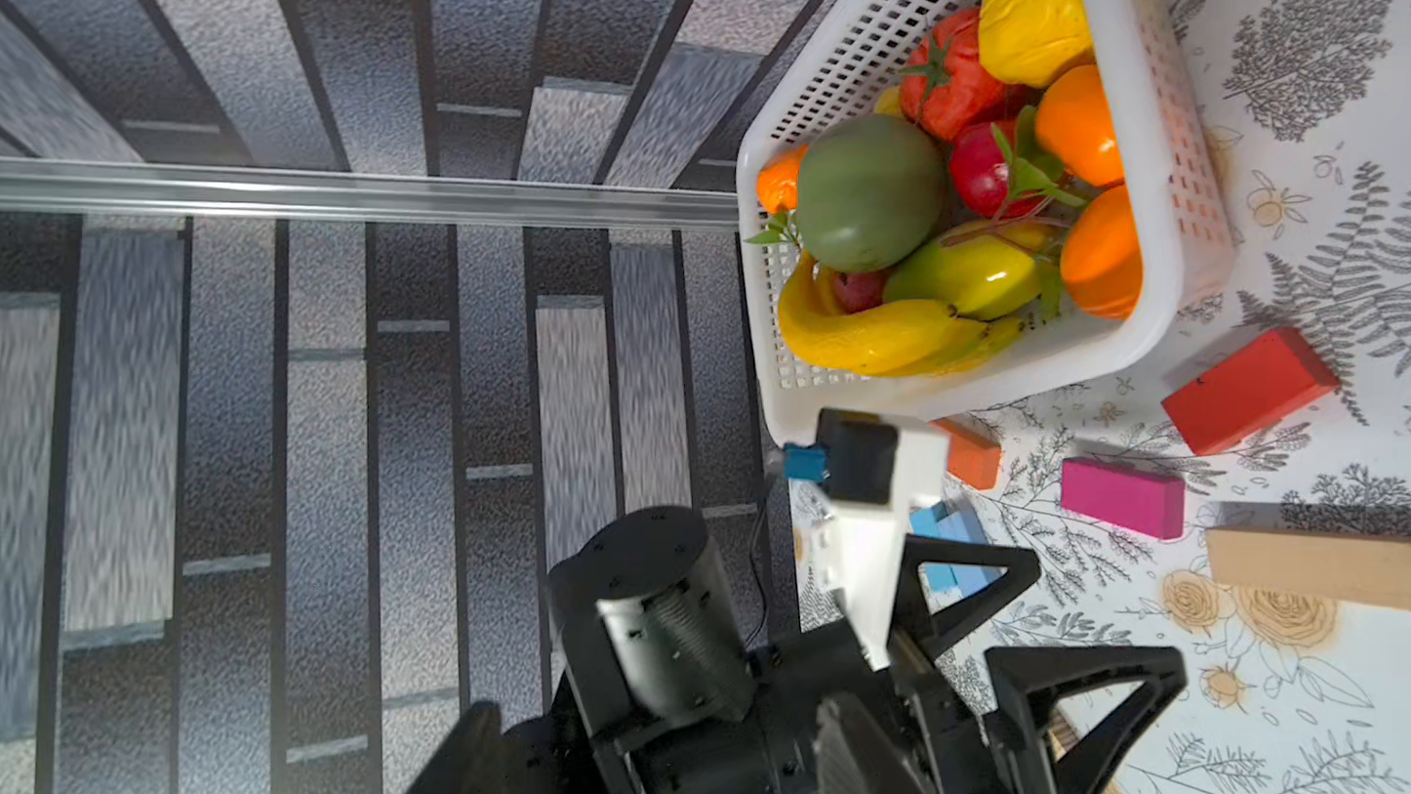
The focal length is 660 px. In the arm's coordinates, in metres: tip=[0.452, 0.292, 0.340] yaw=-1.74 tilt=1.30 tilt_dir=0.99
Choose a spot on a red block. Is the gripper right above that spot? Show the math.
Red block: pixel (1271, 378)
Going straight down, the gripper lands: right of the image
Error right in the image ≈ -0.111 m
Error up in the image ≈ 0.033 m
Image right, in the arm's axes = (cos(yaw), sin(yaw)) = (cos(-1.74), sin(-1.74)) = (-0.168, -0.986)
Image up, in the arm's axes = (-sin(yaw), cos(yaw)) = (0.986, -0.168)
Move = error right × image right + error up × image up = -0.111 × (-0.168, -0.986) + 0.033 × (0.986, -0.168) = (0.051, 0.104) m
New position = tip + move = (0.452, 0.292) + (0.051, 0.104) = (0.503, 0.396) m
Length of the move = √(0.051² + 0.104²) = 0.116 m
Lined up (within 0.02 m)? 0.116 ≥ 0.02, so no
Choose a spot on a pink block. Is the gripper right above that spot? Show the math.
Pink block: pixel (1122, 496)
Going straight down, the gripper lands: right of the image
Error right in the image ≈ -0.177 m
Error up in the image ≈ -0.033 m
Image right, in the arm's axes = (cos(yaw), sin(yaw)) = (cos(-1.74), sin(-1.74)) = (-0.168, -0.986)
Image up, in the arm's axes = (-sin(yaw), cos(yaw)) = (0.986, -0.168)
Move = error right × image right + error up × image up = -0.177 × (-0.168, -0.986) + (-0.033) × (0.986, -0.168) = (-0.003, 0.180) m
New position = tip + move = (0.452, 0.292) + (-0.003, 0.180) = (0.449, 0.472) m
Length of the move = √((-0.003)² + 0.180²) = 0.180 m
Lined up (within 0.02 m)? 0.180 ≥ 0.02, so no
